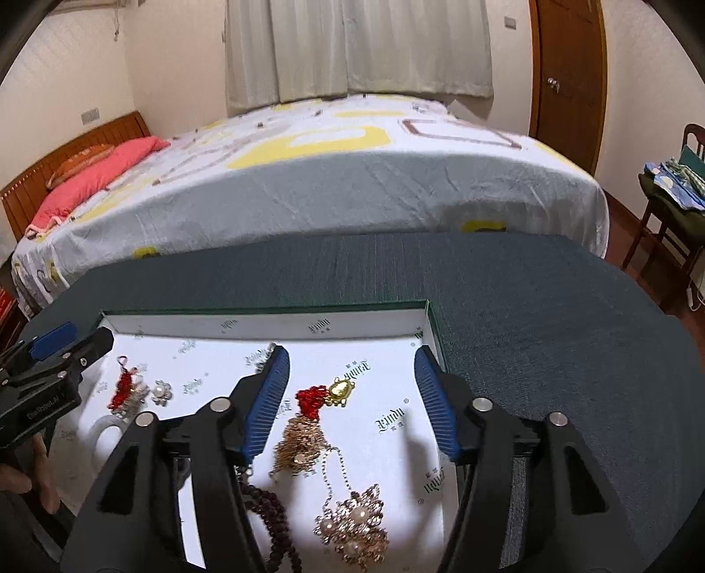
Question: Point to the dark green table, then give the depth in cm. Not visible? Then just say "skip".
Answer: <550, 331>, 19 centimeters

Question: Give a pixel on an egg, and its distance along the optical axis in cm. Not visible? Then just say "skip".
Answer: skip

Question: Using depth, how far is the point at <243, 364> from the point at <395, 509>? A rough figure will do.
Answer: 14 centimeters

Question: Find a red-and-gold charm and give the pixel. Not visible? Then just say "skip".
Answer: <326, 394>

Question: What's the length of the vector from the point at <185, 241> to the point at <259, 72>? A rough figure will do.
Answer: 150 centimeters

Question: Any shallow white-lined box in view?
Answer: Yep

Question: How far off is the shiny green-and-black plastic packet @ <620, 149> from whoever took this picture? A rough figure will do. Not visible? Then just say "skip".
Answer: skip

